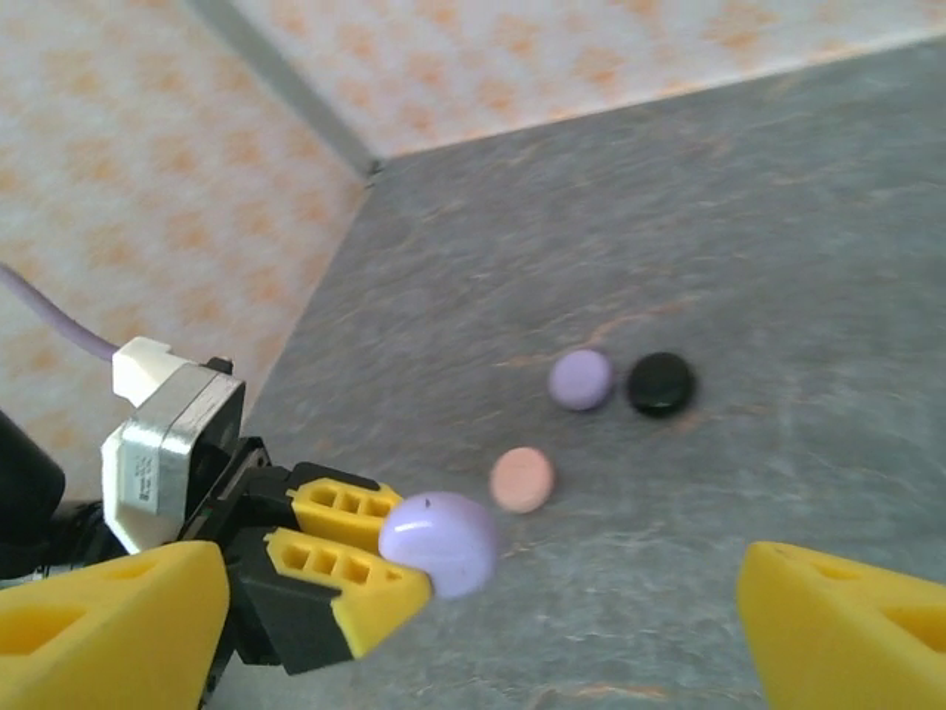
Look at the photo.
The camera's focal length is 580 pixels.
the pink disc at x=522, y=478 left/right of gripper: Right
the black disc at x=659, y=383 left/right of gripper: Right
the lavender disc at x=581, y=379 left/right of gripper: Right
fingers to the black disc at x=659, y=383 forward along the gripper's pointing direction: 283mm
